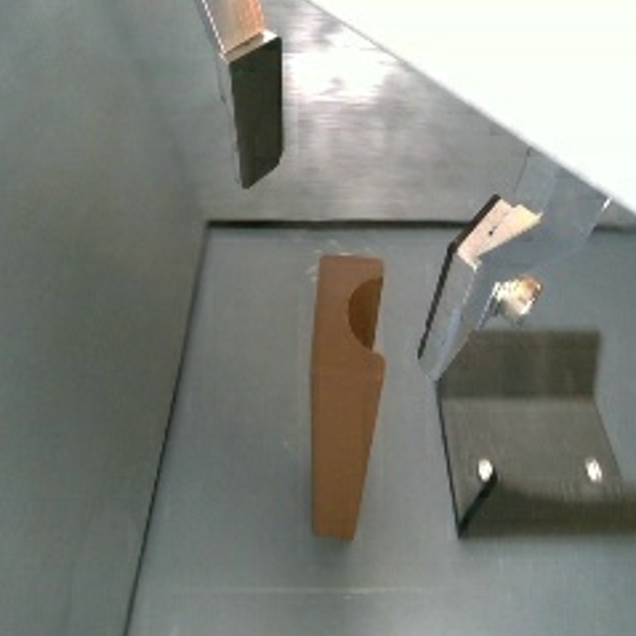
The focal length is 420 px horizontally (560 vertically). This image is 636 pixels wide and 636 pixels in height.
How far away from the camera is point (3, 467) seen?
0.217m

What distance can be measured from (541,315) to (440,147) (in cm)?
14.8

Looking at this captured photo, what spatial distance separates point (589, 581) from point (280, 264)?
0.294 meters

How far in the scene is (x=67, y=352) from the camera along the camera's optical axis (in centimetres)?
26.2

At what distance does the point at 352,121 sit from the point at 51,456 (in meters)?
0.319

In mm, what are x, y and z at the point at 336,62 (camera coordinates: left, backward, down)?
(-17, -394, -180)

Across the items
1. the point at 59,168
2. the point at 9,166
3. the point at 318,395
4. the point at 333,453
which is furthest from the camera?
the point at 59,168

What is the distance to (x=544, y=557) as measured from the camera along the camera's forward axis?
27.0 cm

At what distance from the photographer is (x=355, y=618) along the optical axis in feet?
0.825

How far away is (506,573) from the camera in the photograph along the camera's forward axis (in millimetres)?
265

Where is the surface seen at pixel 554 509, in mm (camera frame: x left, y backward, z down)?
(-138, -242, 84)

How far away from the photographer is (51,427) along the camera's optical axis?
0.791 feet

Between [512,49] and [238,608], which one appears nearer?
[512,49]

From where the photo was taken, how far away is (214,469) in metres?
0.296

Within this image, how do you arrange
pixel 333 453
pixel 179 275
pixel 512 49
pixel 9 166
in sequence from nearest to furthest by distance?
pixel 512 49 < pixel 333 453 < pixel 9 166 < pixel 179 275

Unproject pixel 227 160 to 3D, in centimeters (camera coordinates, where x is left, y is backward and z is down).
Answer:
(8.7, -40.1, -11.3)

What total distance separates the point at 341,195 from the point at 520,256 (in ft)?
1.037

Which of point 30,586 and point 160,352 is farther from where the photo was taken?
point 160,352

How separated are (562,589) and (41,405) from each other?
332mm

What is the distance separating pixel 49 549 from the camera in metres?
0.222

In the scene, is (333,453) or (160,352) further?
(160,352)

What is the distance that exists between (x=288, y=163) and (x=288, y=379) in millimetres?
163

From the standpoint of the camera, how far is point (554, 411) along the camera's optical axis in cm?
31.3
